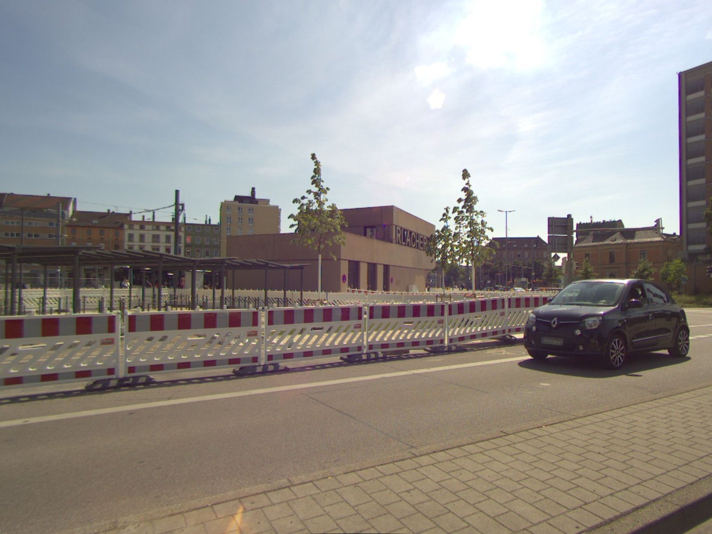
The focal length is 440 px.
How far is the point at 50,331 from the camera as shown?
621cm

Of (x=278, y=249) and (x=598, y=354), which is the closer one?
(x=598, y=354)

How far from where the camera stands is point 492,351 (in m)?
9.13

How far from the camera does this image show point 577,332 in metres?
8.02

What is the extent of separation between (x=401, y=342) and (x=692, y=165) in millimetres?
89095

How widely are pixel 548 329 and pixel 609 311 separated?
1.08m

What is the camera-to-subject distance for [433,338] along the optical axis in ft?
32.3

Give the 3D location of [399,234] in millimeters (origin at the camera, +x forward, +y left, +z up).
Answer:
(37388, -3727, 2689)

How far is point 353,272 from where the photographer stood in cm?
2969

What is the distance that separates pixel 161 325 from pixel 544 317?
704cm

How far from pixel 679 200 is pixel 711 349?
277ft

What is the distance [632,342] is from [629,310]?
0.55m

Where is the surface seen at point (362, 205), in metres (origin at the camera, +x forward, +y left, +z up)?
(36.47, -0.58, 4.95)

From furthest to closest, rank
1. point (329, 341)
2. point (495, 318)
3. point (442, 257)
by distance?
1. point (442, 257)
2. point (495, 318)
3. point (329, 341)

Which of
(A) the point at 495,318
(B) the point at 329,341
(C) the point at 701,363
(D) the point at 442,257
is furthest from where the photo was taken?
(D) the point at 442,257

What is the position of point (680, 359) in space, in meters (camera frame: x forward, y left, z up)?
(8.10, -6.04, -1.65)

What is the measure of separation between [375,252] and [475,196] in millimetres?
15375

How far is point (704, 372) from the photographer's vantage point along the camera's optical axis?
674 cm

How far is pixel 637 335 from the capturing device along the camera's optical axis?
25.6 ft

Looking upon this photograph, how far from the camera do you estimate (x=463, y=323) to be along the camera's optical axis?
1524cm

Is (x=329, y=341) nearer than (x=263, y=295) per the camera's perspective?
Yes

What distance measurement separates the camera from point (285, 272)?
2865cm

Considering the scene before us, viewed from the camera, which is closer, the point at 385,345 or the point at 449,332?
the point at 385,345
